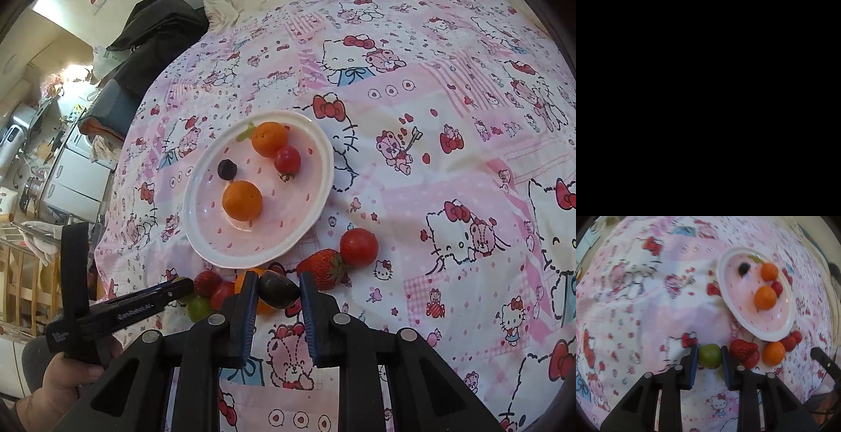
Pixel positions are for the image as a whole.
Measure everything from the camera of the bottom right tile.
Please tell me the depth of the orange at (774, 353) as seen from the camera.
The orange at (774, 353) sits about 13.2 cm away.

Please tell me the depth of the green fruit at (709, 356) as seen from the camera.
The green fruit at (709, 356) sits about 10.4 cm away.

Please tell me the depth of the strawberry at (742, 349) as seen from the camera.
The strawberry at (742, 349) sits about 12.6 cm away.

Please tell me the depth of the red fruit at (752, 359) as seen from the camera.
The red fruit at (752, 359) sits about 13.3 cm away.

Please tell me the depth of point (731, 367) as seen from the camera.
Point (731, 367) sits about 7.9 cm away.

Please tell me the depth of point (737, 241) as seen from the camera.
Point (737, 241) sits about 17.7 cm away.

